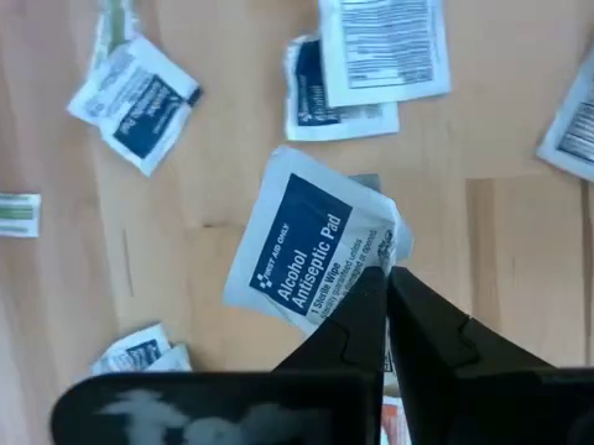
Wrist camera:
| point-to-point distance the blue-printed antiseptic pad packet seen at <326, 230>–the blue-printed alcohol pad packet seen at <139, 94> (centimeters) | 14 |
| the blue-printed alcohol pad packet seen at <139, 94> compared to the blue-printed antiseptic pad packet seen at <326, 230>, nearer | blue-printed antiseptic pad packet |
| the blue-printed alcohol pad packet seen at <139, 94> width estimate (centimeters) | 5 |
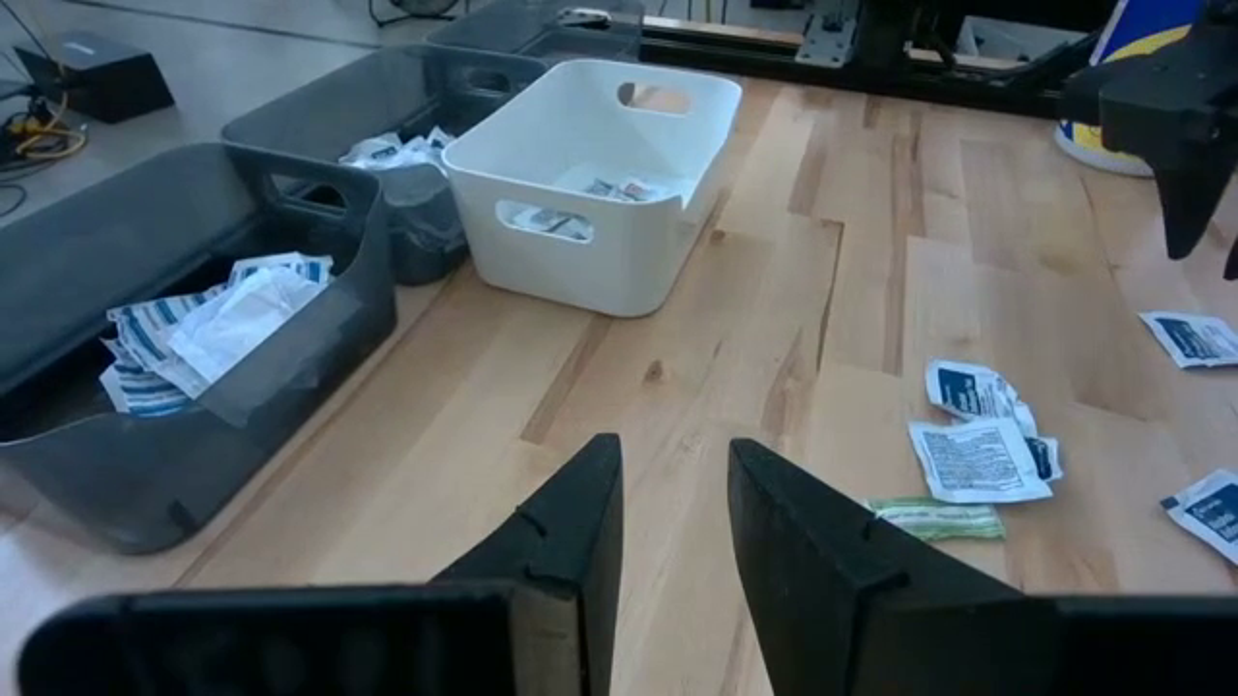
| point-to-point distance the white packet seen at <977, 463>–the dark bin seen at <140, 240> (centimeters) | 44 |
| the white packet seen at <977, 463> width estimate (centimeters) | 5 |
